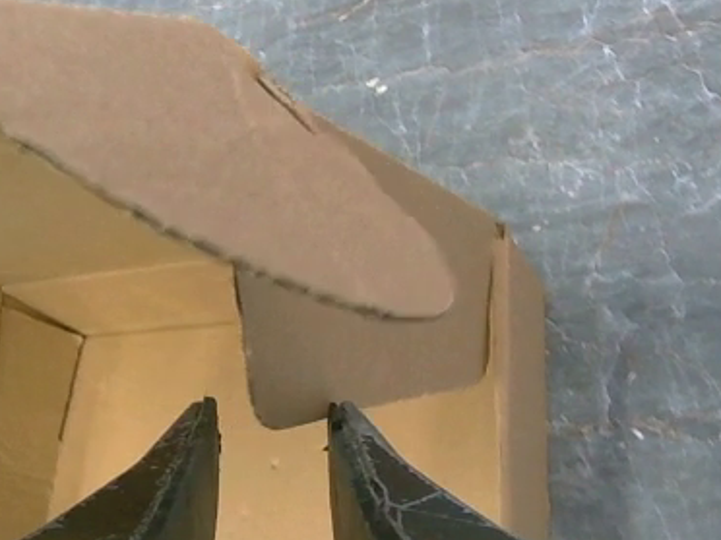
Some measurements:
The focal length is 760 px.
Question: How far off is the spot at (661,2) from the spot at (70,320) (centimeters)?
Answer: ~31 cm.

Question: Please compute the straight-line distance between the spot at (481,190) and the spot at (105,504). Answer in centimeters.
Answer: ~28 cm.

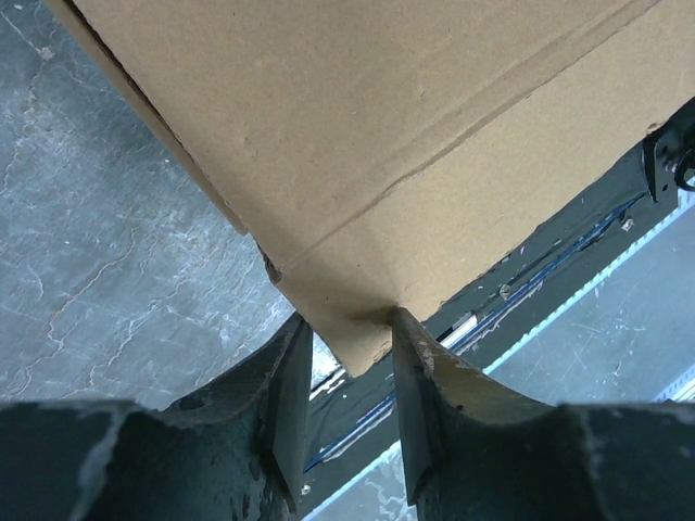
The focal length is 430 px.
Question: How far off is the spot at (103,130) from the spot at (314,175) (centimeters)?
Answer: ~12 cm.

Question: Please compute the straight-line distance between the spot at (391,471) and the spot at (35,278). Answer in centimeters.
Answer: ~33 cm.

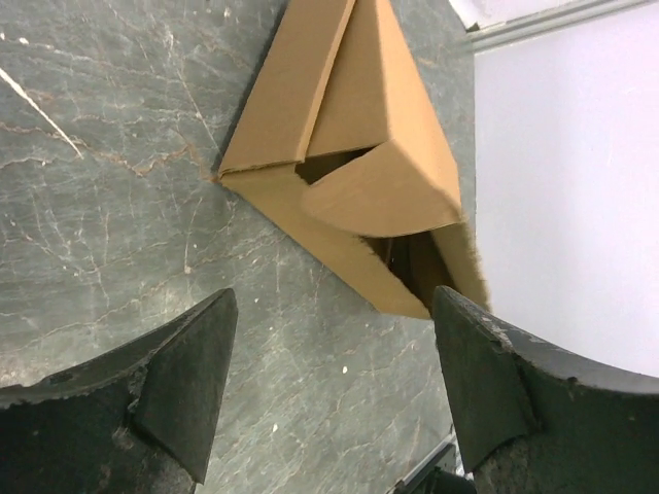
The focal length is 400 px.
Question: How far off is the spot at (0,298) from the spot at (413,401) (centimeters)?
Answer: ~45 cm.

Question: Please compute the straight-line distance between the spot at (74,155) and the spot at (517,259). Answer in centimeters.
Answer: ~75 cm.

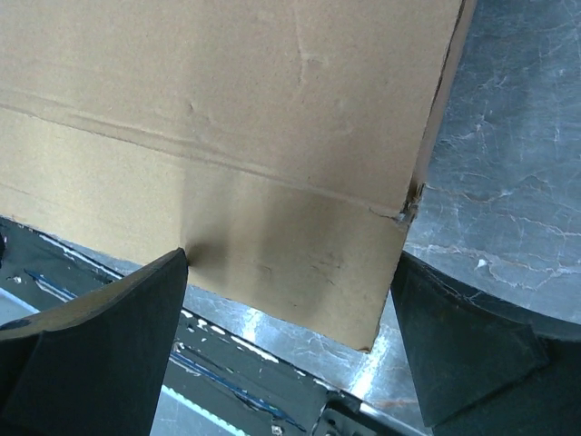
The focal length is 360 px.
Question: How far off is the spot at (235,297) from the spot at (449,169) (centimeters)?
Answer: ~14 cm.

Question: Please compute the straight-line distance between the spot at (154,229) and the spot at (236,51). Answer in centimeters.
Answer: ~8 cm.

